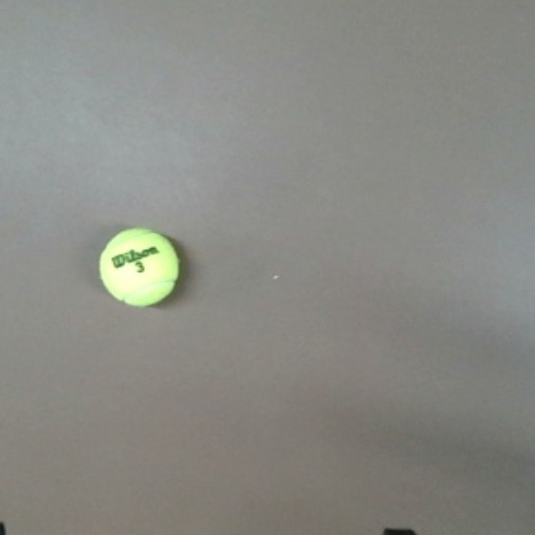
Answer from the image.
Is the width of the ball seen at x=140, y=260 above 0.17 m? Format: JSON
=> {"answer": false}
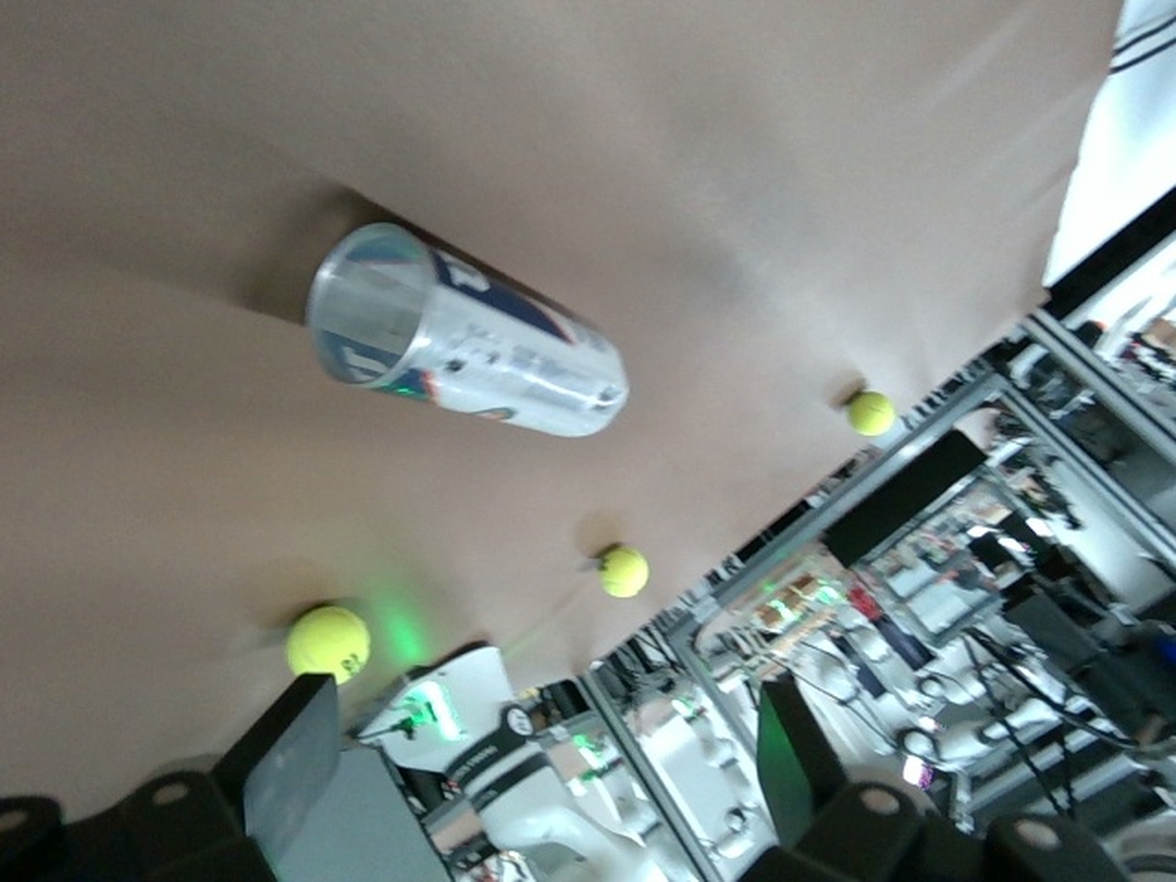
Is the width of the can seen at x=427, y=331 above 0.11 m? Format: JSON
=> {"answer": false}
